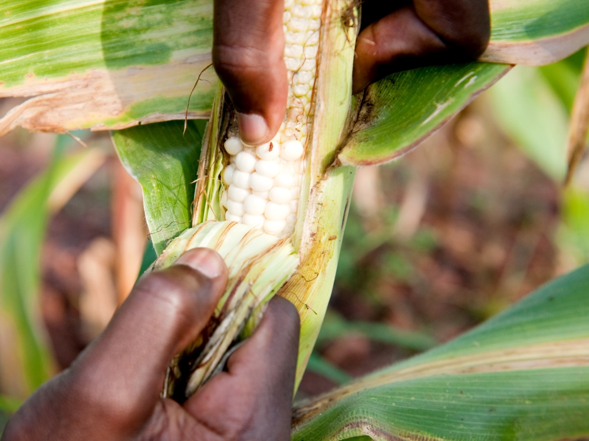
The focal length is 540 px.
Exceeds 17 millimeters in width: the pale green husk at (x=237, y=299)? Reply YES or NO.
YES
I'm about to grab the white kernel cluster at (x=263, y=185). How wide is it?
27 millimeters
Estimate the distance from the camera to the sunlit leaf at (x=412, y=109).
190 millimeters
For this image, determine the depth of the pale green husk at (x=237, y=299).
184 millimeters
